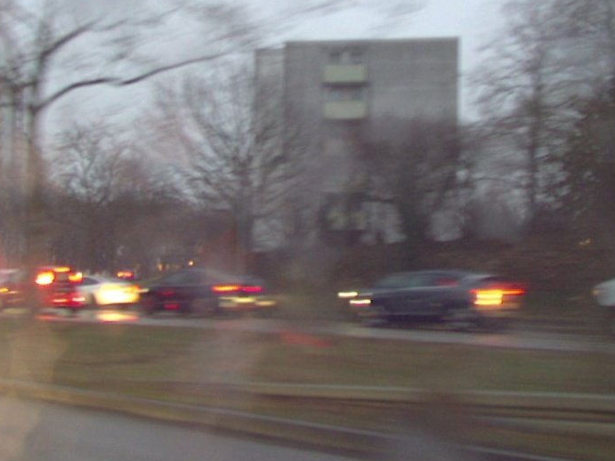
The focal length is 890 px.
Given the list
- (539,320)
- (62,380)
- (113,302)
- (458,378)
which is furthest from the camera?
(113,302)

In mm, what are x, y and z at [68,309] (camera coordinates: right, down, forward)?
(-7992, 2540, 29242)

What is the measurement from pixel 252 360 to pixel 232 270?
33896mm

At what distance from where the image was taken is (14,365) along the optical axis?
43.7ft

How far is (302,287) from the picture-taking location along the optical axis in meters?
45.0

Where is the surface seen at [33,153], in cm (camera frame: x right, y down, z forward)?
(-572, -156, 1832)

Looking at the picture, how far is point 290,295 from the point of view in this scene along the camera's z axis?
44746 millimetres

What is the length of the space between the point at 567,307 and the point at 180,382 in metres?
26.6

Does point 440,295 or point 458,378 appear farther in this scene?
point 440,295

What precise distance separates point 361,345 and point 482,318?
8.53 meters

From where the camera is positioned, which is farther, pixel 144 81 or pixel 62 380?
pixel 144 81

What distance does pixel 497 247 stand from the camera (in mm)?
41365

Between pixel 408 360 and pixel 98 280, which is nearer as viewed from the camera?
pixel 408 360

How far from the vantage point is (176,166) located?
167 ft

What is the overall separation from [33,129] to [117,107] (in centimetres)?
183

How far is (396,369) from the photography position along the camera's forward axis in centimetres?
1213

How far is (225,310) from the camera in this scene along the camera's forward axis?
2829 centimetres

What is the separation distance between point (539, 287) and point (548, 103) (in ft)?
28.0

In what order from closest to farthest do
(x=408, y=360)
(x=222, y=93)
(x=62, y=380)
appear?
(x=62, y=380)
(x=408, y=360)
(x=222, y=93)

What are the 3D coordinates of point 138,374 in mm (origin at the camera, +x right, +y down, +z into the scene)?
(-2313, 1913, 12012)

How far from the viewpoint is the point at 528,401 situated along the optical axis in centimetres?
998

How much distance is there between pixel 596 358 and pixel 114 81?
11659mm

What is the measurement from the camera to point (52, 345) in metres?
16.7
